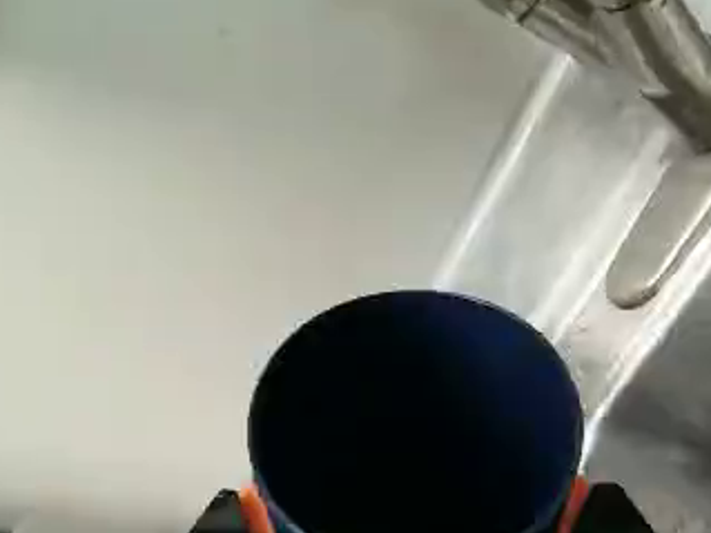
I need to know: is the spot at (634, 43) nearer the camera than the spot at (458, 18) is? yes
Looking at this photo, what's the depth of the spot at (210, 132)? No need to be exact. 41cm
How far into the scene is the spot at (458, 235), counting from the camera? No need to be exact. 44cm
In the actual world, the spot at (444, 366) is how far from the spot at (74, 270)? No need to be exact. 36cm
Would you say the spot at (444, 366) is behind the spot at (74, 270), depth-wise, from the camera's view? no
